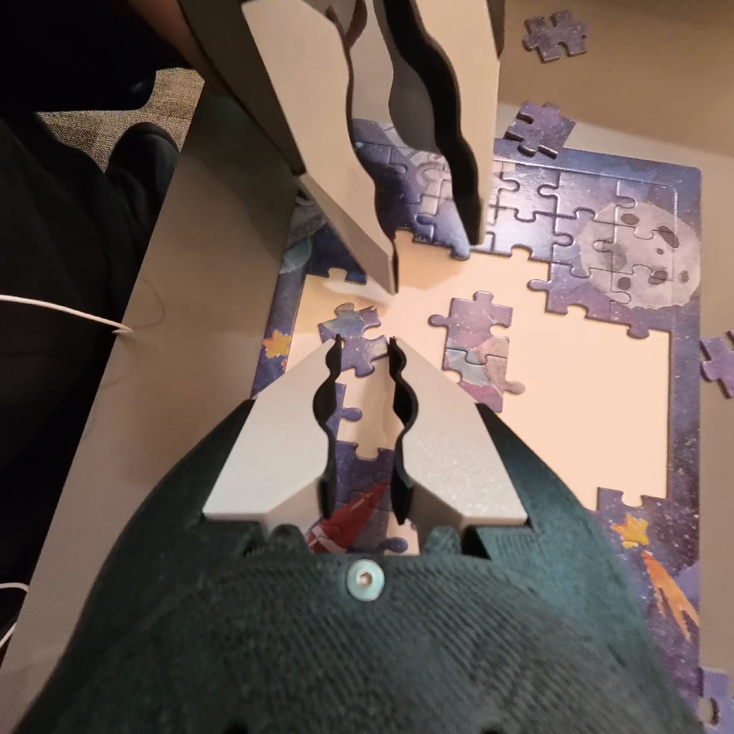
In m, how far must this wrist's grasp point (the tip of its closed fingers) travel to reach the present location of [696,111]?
0.23

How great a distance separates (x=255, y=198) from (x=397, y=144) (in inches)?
3.39

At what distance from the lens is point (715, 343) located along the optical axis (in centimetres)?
15.5

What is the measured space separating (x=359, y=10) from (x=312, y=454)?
174 millimetres

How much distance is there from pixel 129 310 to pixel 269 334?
0.247ft

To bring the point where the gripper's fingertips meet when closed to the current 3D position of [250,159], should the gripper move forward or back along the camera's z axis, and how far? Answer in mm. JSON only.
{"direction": "forward", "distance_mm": 22}

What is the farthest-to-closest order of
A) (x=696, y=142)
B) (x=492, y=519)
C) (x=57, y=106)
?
1. (x=57, y=106)
2. (x=696, y=142)
3. (x=492, y=519)

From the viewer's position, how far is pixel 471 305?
0.524ft

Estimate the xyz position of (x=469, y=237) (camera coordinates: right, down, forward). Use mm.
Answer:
(49, -62, 148)

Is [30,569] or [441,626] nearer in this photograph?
[441,626]

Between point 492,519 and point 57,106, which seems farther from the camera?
point 57,106

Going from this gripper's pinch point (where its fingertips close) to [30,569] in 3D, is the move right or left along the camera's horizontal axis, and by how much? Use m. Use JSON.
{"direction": "left", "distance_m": 0.182}

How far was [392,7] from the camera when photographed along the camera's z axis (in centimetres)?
10.0

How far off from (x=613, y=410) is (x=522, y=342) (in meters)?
0.05

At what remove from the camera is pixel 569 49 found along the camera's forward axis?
0.18 m

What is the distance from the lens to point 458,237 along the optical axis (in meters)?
0.17

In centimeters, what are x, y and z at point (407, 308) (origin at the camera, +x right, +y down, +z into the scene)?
(2.1, -3.1, 16.1)

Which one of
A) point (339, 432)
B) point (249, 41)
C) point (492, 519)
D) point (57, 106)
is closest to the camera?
point (492, 519)

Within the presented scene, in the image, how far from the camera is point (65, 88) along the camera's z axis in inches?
8.35

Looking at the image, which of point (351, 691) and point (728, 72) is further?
point (728, 72)

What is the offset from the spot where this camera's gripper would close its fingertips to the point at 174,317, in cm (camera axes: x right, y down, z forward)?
(-10.1, -1.2, 0.8)

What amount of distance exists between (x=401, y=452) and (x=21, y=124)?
1.032ft

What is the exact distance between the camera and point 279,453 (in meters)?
0.08

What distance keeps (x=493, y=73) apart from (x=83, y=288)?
0.680ft

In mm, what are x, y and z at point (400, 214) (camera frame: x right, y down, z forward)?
(18, -84, 168)

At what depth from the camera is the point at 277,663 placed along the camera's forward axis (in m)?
0.04

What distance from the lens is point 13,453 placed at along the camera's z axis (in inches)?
5.26
